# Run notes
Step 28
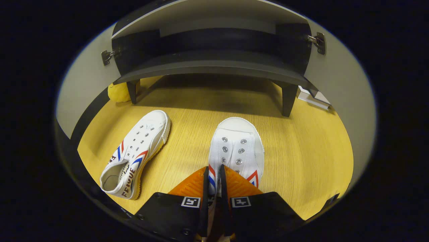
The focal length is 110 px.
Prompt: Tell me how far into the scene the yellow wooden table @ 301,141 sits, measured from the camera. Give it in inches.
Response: 7.1

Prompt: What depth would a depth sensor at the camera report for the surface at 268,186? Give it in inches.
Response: 5.2

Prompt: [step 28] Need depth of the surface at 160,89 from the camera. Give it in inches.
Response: 12.4

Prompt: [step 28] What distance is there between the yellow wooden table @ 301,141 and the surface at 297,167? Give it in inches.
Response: 2.7

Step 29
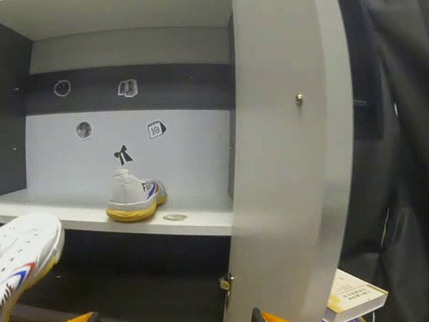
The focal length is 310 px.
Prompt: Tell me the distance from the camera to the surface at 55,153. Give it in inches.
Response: 24.7

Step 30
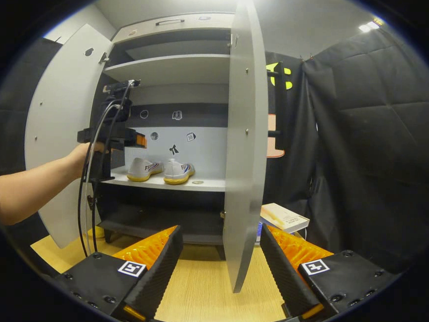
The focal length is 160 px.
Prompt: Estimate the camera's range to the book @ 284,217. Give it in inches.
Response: 25.6

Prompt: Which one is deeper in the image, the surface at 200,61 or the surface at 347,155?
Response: surface at 347,155

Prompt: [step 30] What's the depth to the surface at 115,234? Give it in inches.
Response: 20.0

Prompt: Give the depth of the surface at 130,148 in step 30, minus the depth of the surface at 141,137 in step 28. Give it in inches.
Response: 20.1

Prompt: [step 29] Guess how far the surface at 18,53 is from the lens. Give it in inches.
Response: 21.6

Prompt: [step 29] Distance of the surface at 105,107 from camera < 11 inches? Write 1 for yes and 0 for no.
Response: 0

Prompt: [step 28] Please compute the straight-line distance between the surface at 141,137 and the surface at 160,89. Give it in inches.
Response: 8.9

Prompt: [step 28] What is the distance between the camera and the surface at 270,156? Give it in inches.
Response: 6.6

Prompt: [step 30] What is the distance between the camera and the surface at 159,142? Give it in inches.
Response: 26.4

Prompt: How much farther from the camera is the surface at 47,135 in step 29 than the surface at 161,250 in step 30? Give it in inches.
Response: 20.9

